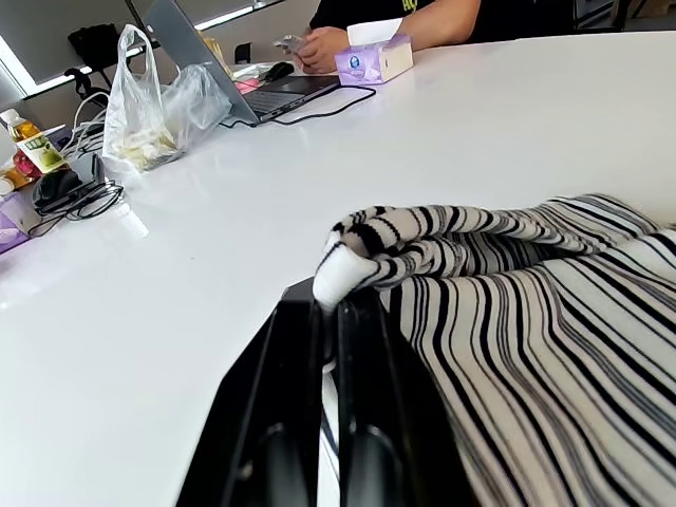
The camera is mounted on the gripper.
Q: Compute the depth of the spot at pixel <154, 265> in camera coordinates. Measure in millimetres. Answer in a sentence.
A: From the viewpoint of this photo, the spot at pixel <154, 265> is 333 millimetres away.
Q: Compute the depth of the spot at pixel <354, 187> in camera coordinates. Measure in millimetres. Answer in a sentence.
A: From the viewpoint of this photo, the spot at pixel <354, 187> is 345 millimetres away.
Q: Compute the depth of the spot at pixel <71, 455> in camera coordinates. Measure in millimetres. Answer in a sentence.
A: From the viewpoint of this photo, the spot at pixel <71, 455> is 190 millimetres away.
